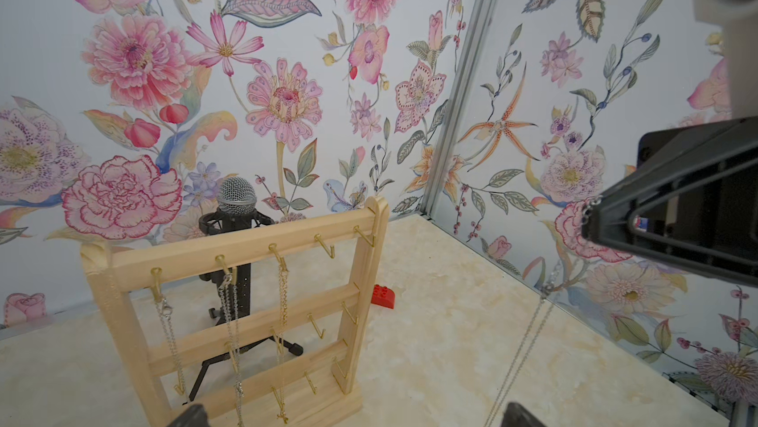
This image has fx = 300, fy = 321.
Operator: Sideways bump of the black tripod at (228,222) with the gripper: leading edge is right or left, camera view?
Robot: left
Operator: Which direction, left or right, would you tug the pale wooden jewelry display stand at (118,272) to get it nearer the middle of the image?
Robot: right
